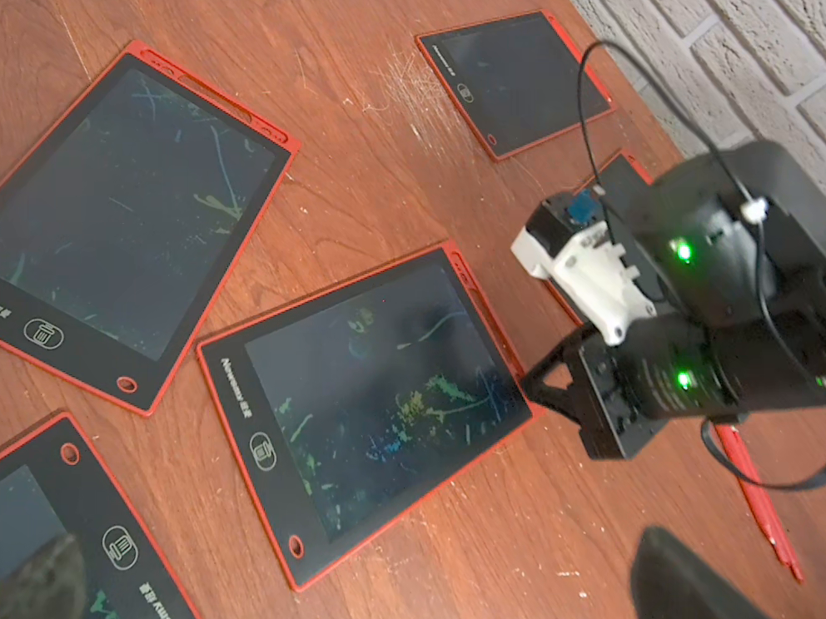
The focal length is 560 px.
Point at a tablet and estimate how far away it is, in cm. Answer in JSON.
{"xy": [84, 265], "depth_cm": 33.8}
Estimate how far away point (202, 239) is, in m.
0.374
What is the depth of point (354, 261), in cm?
41.5
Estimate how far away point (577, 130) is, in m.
0.595
